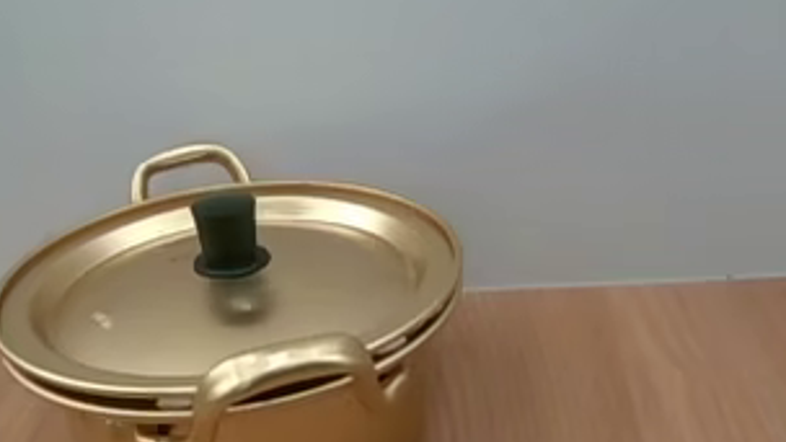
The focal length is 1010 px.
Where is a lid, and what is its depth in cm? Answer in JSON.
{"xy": [166, 288], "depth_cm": 35.9}
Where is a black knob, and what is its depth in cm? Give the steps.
Position in the image: (228, 252)
Opposite edges: (229, 192), (233, 277)
Size in pixels = √((233 - 229)² + (277 - 192)²) = 85 px
True size ≈ 3.1 cm
Distance from the camera = focal length × true size / size in pixels = 1010 × 3.1 / 85 = 36.8 cm
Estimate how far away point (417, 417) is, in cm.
38.2
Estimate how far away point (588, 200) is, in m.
0.486
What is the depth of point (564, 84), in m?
0.456
